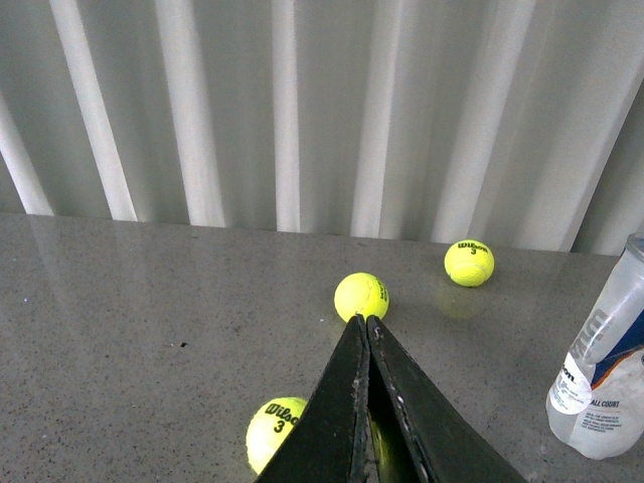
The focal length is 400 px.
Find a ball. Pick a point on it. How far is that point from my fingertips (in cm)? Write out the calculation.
Where the fingertips would meet: pixel (356, 332), depth ≈ 10.2 cm
Ball: pixel (468, 257), depth ≈ 56.8 cm
Forward = object depth − fingertip depth = 56.8 − 10.2 = 46.6 cm
Right of the fingertips ≈ 19.9 cm
Down from the fingertips ≈ -0.8 cm
Straight-line distance = √(forward² + right² + down²) = √(46.6² + 19.9² + (-0.8)²) = 50.7 cm
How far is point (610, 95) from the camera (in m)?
0.559
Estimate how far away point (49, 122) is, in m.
0.648
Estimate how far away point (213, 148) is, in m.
0.631
